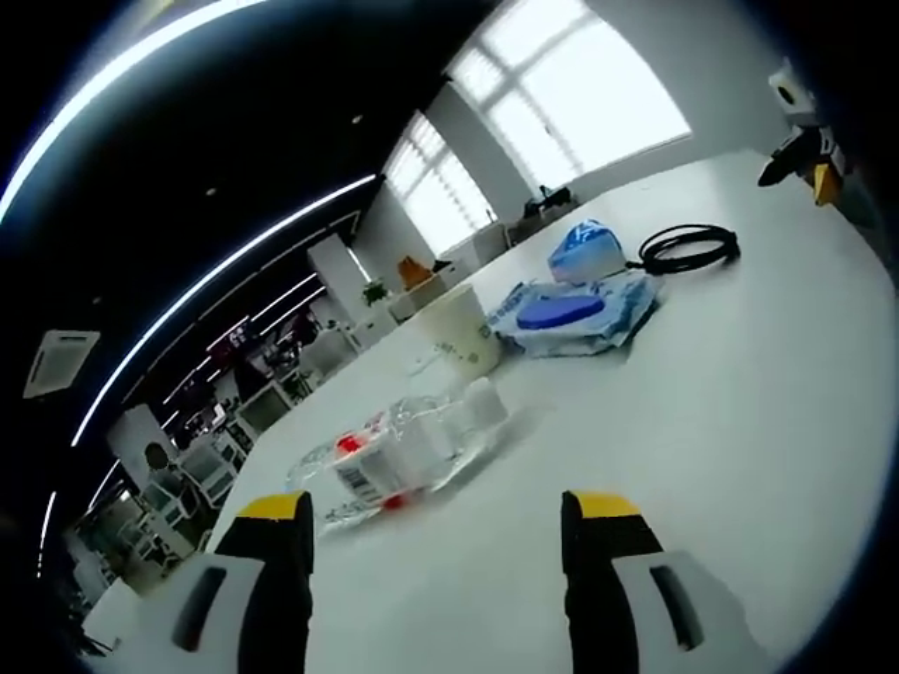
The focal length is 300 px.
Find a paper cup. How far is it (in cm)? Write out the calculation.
Position in the image: (454, 322)
Endpoints: (440, 298), (489, 371)
Apparent size = sqrt((489 - 440)^2 + (371 - 298)^2) = 88 px
Real size ≈ 8.8 cm
Depth = focal length * real size / apparent size = 300 * 8.8 / 88 = 30.0 cm
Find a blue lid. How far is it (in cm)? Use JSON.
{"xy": [548, 312], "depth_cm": 29.7}
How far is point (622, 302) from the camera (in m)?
0.213
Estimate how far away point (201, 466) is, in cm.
211.9
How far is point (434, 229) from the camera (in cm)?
418.4
